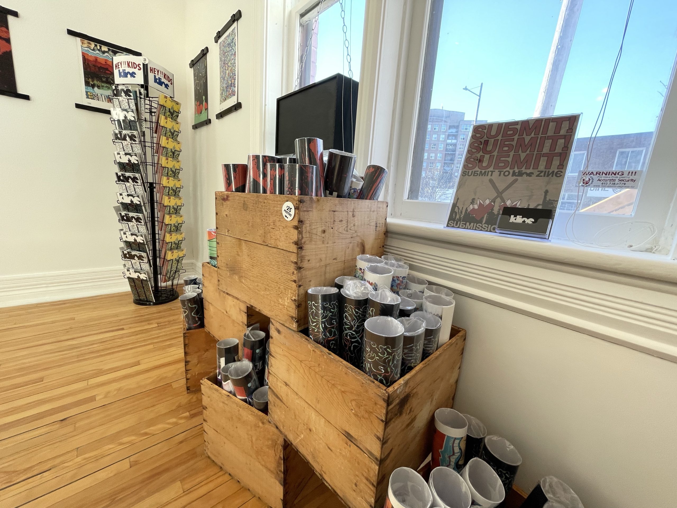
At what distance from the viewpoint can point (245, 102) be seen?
1.73 m

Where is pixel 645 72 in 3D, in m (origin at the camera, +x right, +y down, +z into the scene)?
(0.67, -0.39, 0.57)

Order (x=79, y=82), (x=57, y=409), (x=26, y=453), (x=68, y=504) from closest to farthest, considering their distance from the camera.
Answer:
(x=68, y=504)
(x=26, y=453)
(x=57, y=409)
(x=79, y=82)

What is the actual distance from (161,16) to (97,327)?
269cm

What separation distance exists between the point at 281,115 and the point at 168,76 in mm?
1505

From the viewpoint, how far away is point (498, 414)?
70 cm

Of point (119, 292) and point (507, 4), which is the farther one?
point (119, 292)

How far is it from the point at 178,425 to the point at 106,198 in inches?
90.4

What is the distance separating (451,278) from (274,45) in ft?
5.48

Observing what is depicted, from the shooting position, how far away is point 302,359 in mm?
603

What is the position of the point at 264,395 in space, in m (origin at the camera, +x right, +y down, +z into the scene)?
(-0.24, 0.45, 0.83)

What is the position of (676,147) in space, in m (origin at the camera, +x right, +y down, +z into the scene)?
(0.68, -0.21, 0.53)

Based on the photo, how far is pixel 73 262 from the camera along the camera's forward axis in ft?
7.47

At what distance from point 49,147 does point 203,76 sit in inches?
52.3

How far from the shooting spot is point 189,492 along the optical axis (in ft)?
2.70

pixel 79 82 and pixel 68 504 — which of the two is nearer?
pixel 68 504

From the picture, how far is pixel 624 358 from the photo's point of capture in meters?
0.52

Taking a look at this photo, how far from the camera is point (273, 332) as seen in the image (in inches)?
27.0

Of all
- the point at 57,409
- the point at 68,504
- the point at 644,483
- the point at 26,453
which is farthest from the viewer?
the point at 57,409

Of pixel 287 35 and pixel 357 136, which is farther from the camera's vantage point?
pixel 287 35

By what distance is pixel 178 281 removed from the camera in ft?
8.66

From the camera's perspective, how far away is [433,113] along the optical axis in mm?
968

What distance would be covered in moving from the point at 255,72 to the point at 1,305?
2.55 metres
